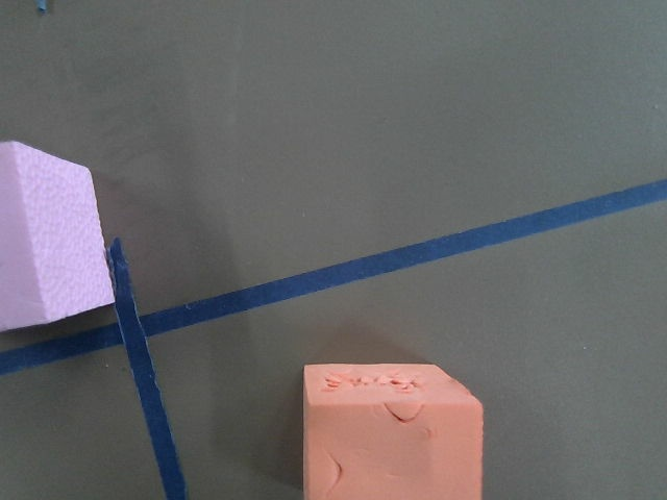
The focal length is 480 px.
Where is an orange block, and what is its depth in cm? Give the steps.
Location: (393, 431)
Edges: (303, 431), (483, 431)
Size in pixels = 483 - 303 = 180 px
Physical size ~ 6.3 cm
Distance = focal length * physical size / size in pixels = 480 * 6.3 / 180 = 16.8 cm
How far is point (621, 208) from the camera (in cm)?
23.9
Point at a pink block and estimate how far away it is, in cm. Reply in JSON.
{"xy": [47, 251], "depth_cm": 16.2}
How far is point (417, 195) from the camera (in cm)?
22.9
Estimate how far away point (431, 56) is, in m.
0.229
